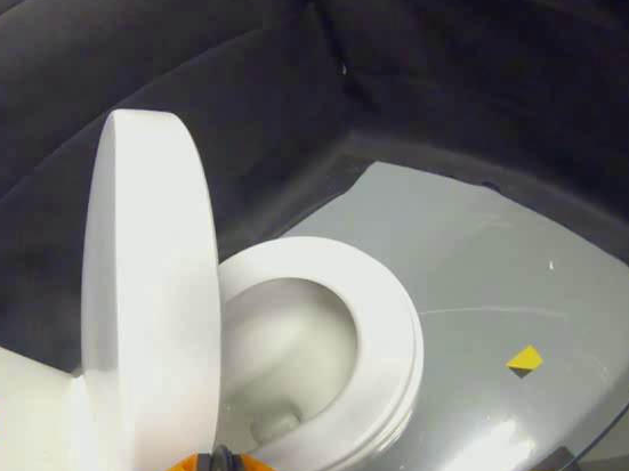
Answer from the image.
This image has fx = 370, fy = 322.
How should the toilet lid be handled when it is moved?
Gently by its edge, without slamming

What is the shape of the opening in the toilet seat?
The opening in the toilet seat is a rounded oval.

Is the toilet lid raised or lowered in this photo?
The toilet lid is raised.

What's the straight distance from the point at (139, 94) over to the grey floor at (503, 270)? Reply in plain English.
The 3D distance between the point at (139, 94) and the grey floor at (503, 270) comes to 35 inches.

Of the small yellow marker at (524, 358) and the grey floor at (503, 270), which sits deeper in the scene? Reply in plain English.
Looking at the small yellow marker at (524, 358) and the grey floor at (503, 270), the one further back is the grey floor.

Distance between the small yellow marker at (524, 358) and the point at (473, 277) please
Reply in plain English.
distance from the small yellow marker at (524, 358) to the point at (473, 277) is roughly 9 inches

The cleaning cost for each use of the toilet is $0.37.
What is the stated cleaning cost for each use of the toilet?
$0.37 per use

